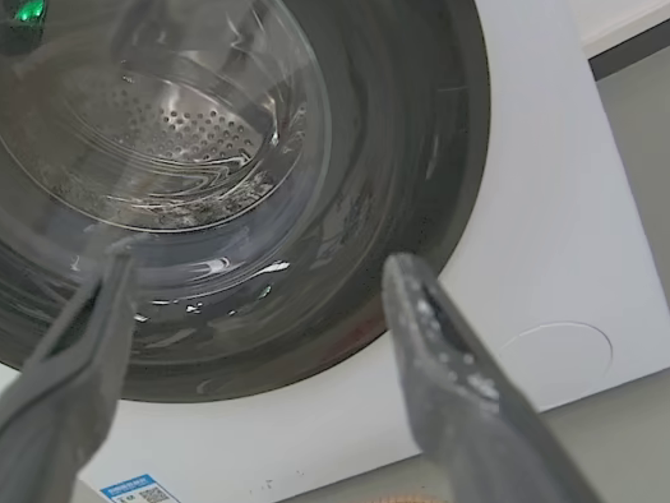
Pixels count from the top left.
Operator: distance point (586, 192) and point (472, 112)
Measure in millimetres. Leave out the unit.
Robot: 160
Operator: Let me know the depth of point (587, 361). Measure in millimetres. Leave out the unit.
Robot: 620
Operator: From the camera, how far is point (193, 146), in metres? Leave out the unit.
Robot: 0.487
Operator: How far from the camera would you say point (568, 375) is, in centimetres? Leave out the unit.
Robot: 63.0
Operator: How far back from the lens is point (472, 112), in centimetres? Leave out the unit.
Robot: 39.6
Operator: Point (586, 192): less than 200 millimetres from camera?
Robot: Nope
